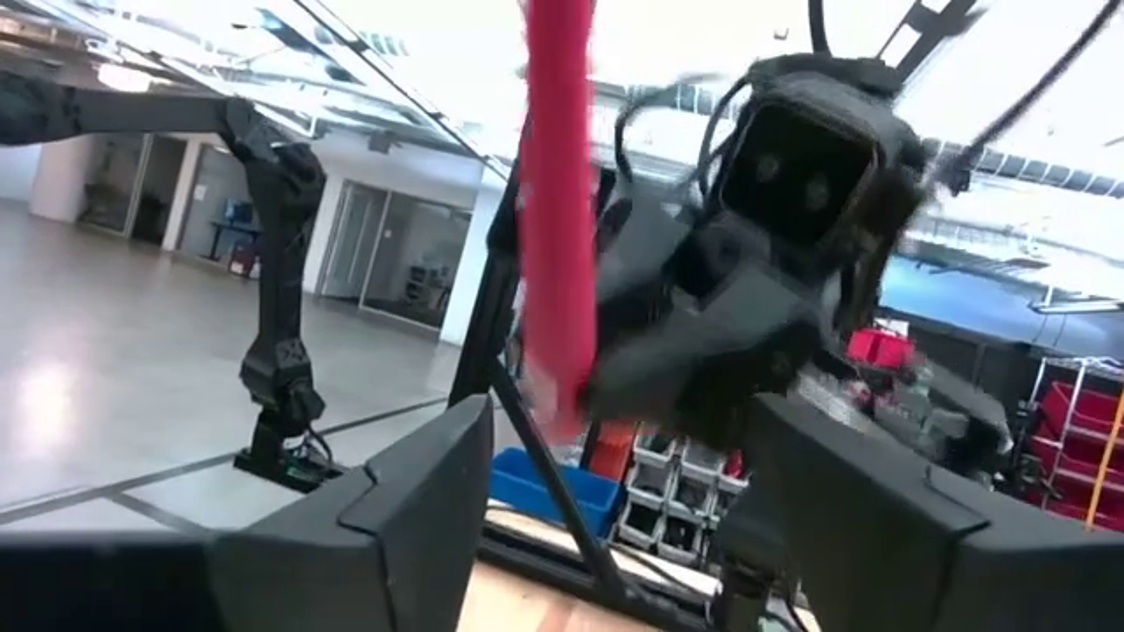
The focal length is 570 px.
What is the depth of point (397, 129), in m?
5.44
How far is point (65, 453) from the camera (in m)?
2.23
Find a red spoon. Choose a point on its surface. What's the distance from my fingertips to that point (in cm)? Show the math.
Where the fingertips would meet: at (619, 415), depth ≈ 10.9 cm
Red spoon: at (561, 229), depth ≈ 11.1 cm
Forward = object depth - fingertip depth = 11.1 - 10.9 = 0.2 cm
Right of the fingertips ≈ -1.1 cm
Down from the fingertips ≈ -3.6 cm
Distance = √(forward² + right² + down²) = √(0.2² + (-1.1)² + (-3.6)²) = 3.8 cm
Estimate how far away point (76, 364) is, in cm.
315.2
